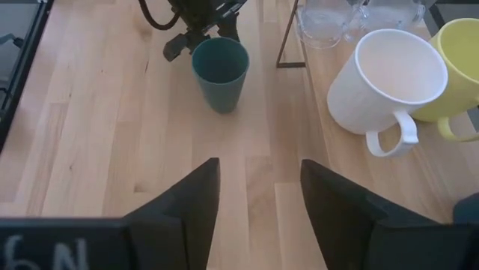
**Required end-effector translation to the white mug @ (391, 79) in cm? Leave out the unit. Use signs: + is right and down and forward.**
(+14.9, -2.2, +16.4)

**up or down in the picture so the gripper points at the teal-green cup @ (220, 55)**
up

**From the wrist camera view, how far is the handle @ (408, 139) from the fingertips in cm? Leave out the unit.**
17.3

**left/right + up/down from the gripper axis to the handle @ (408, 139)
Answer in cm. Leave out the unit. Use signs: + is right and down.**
(+13.8, +2.2)

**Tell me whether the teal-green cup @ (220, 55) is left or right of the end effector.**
left

